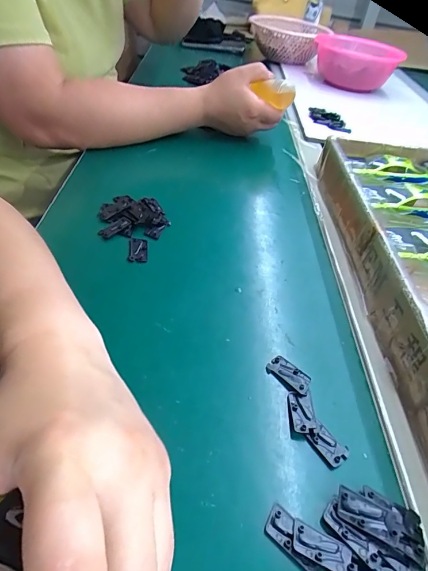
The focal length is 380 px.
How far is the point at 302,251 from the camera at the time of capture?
39.2 centimetres

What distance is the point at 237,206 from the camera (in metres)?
0.482

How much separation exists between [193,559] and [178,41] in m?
0.909

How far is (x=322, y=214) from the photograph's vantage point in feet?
1.468

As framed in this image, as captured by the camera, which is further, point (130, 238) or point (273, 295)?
point (130, 238)

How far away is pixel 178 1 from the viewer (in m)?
0.688

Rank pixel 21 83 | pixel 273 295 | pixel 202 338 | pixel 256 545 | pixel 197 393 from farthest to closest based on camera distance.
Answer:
pixel 21 83 > pixel 273 295 > pixel 202 338 > pixel 197 393 > pixel 256 545

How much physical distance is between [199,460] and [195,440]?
1.2cm

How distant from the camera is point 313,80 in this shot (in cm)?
83.5

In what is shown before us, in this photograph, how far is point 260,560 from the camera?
0.198m

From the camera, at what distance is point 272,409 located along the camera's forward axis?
262 millimetres

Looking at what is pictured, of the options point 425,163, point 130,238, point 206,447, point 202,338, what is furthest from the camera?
point 425,163

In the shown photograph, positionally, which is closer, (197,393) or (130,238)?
(197,393)

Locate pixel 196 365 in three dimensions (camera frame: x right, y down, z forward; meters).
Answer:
(-0.013, 0.060, 0.284)

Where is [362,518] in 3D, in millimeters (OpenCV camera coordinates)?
(82, 129, 210)

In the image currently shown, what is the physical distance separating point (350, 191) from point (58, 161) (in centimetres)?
45.9

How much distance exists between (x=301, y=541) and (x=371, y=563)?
1.43 inches

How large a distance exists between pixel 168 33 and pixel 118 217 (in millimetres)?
629

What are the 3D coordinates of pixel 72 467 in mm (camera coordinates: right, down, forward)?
(-44, 56, 117)

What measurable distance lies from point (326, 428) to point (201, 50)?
929mm

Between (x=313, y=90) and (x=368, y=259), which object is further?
(x=313, y=90)

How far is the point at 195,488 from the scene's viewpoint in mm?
220

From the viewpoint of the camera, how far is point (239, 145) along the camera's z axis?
0.583 m
